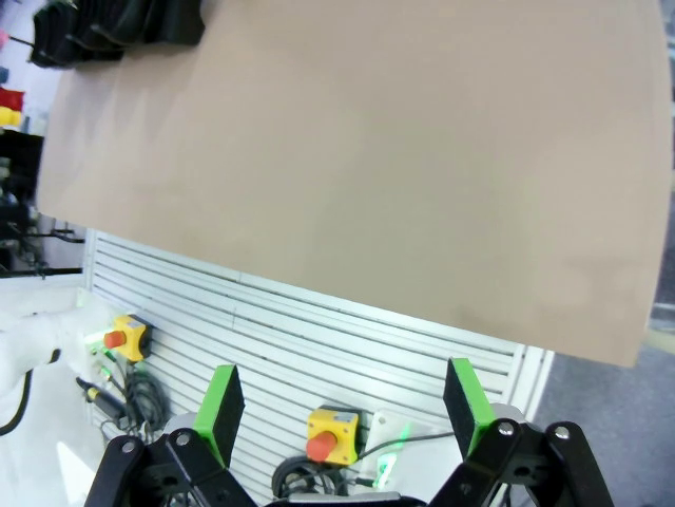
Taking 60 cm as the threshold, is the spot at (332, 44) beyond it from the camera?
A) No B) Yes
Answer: A
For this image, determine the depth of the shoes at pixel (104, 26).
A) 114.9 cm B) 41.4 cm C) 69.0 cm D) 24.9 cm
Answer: B
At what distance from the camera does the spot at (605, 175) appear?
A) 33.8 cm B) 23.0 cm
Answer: A
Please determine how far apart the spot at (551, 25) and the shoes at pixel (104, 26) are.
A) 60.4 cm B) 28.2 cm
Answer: A
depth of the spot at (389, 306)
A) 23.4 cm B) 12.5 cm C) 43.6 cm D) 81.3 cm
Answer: C
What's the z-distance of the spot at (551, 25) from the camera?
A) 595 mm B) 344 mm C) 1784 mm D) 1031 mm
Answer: B
